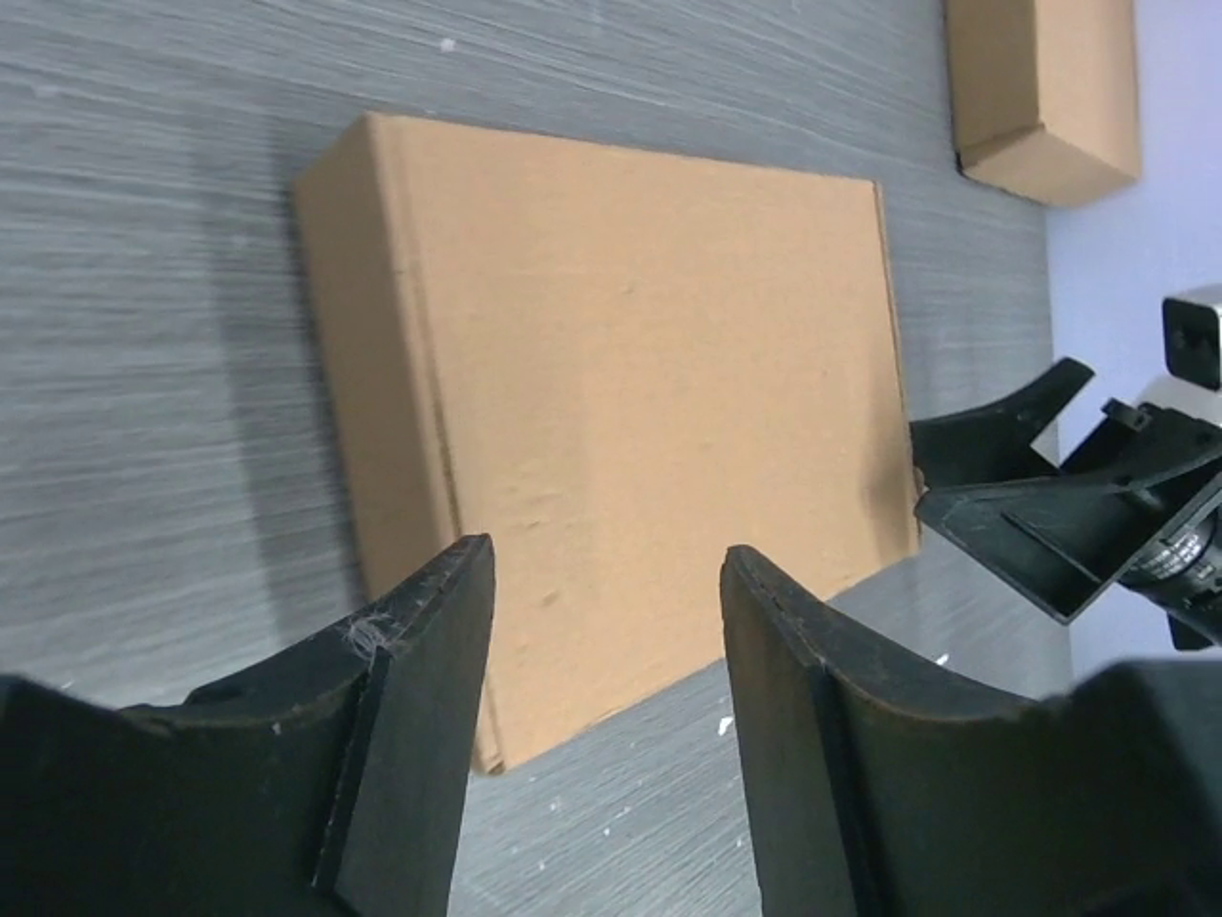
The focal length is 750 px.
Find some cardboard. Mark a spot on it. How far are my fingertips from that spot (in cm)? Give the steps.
Where the fingertips would meet: pixel (600, 547), depth: about 14.9 cm
Cardboard: pixel (617, 362), depth: about 24.1 cm
Forward = object depth - fingertip depth = 24.1 - 14.9 = 9.2 cm
Right of the fingertips: about 0.4 cm
Down from the fingertips: about -4.9 cm
Distance = sqrt(forward^2 + right^2 + down^2) = sqrt(9.2^2 + 0.4^2 + (-4.9)^2) = 10.4 cm
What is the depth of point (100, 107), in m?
0.201
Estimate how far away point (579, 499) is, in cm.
22.9
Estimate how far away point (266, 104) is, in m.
0.230
